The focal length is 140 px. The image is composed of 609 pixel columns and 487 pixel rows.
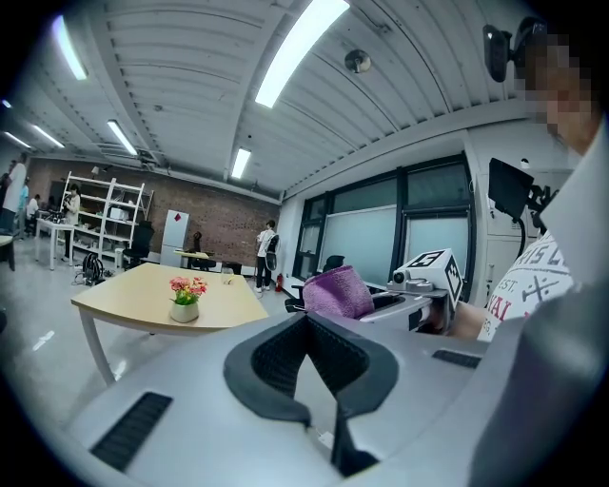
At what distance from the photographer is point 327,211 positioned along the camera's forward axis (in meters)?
3.213

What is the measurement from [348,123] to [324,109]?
38.2 centimetres

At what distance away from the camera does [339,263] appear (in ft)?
6.036

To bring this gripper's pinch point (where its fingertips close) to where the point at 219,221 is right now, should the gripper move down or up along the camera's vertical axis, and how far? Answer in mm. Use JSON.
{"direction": "up", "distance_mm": 678}

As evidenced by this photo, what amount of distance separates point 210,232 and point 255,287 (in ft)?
6.810

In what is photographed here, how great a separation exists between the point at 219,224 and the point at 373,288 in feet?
13.588

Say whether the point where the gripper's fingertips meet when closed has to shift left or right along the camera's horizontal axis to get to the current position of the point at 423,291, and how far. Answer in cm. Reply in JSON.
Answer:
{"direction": "right", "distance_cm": 14.1}

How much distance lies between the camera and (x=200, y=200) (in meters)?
3.496

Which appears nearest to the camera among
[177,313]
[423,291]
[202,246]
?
[423,291]

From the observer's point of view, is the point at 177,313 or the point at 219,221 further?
the point at 219,221

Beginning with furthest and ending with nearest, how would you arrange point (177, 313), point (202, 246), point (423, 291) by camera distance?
point (202, 246), point (177, 313), point (423, 291)

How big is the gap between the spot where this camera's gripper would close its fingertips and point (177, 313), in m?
0.703

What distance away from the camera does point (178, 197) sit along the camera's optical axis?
316.6 cm

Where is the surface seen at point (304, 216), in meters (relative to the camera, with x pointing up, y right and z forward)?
(0.734, -0.015, 3.974)

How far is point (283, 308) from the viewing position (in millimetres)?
2637

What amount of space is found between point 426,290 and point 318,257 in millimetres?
3032

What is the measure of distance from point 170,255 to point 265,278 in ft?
7.922

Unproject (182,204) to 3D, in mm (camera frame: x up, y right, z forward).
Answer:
(1051, -3405, 3241)

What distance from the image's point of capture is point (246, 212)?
421.1 cm

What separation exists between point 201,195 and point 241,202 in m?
1.190

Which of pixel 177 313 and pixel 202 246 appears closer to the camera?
pixel 177 313

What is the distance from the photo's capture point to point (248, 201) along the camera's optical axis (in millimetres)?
4212

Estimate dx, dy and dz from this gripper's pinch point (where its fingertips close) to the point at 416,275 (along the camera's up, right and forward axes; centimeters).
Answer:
(0.7, 15.1, 6.3)

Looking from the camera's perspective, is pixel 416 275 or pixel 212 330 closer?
pixel 416 275

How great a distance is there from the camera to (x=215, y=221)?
375.5 cm

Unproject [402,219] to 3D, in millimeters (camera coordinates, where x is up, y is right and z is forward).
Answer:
(314, 1307, 1708)

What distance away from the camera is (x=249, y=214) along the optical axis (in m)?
4.257
